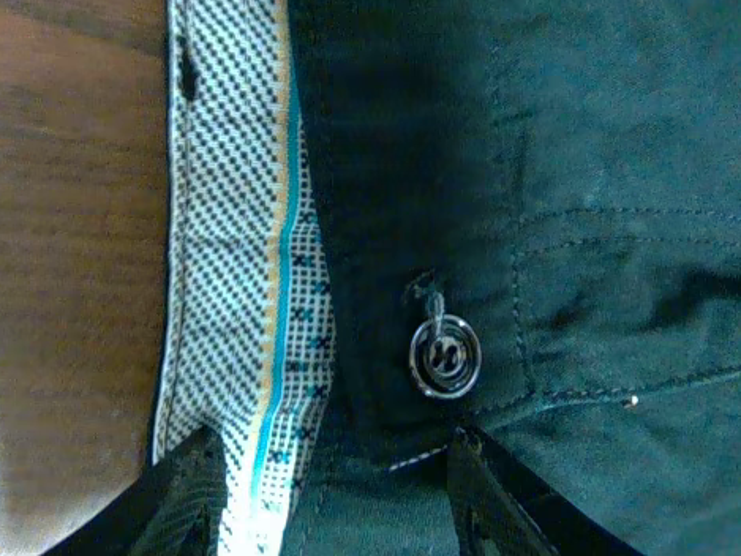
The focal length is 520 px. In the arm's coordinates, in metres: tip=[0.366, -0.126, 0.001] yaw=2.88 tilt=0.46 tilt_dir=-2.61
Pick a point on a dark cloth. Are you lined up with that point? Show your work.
Dark cloth: at (574, 138)
Spot straight below the gripper: (323, 441)
Error right in the picture ≈ 0.059 m
Error up in the picture ≈ 0.061 m
Picture right, in the arm's axes = (cos(yaw), sin(yaw)) = (cos(2.88), sin(2.88)) = (-0.966, 0.259)
Picture up, in the arm's axes = (-sin(yaw), cos(yaw)) = (-0.259, -0.966)
Move = error right · picture right + error up · picture up = 0.059 · (-0.966, 0.259) + 0.061 · (-0.259, -0.966) = (-0.073, -0.044) m
Goal = tip + move = (0.366, -0.126) + (-0.073, -0.044) = (0.293, -0.170) m
Distance to move = √((-0.073)² + (-0.044)²) = 0.085 m
Lined up (within 0.02 m)? 0.085 ≥ 0.02, so no
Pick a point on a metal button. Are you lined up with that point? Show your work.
Metal button: at (444, 341)
Spot straight below the gripper: (323, 441)
Error right in the picture ≈ 0.026 m
Error up in the picture ≈ 0.017 m
Picture right, in the arm's axes = (cos(yaw), sin(yaw)) = (cos(2.88), sin(2.88)) = (-0.966, 0.259)
Picture up, in the arm's axes = (-sin(yaw), cos(yaw)) = (-0.259, -0.966)
Move = error right · picture right + error up · picture up = 0.026 · (-0.966, 0.259) + 0.017 · (-0.259, -0.966) = (-0.030, -0.010) m
Goal = tip + move = (0.366, -0.126) + (-0.030, -0.010) = (0.336, -0.136) m
Distance to move = √((-0.030)² + (-0.010)²) = 0.032 m
Lined up (within 0.02 m)? 0.032 ≥ 0.02, so no
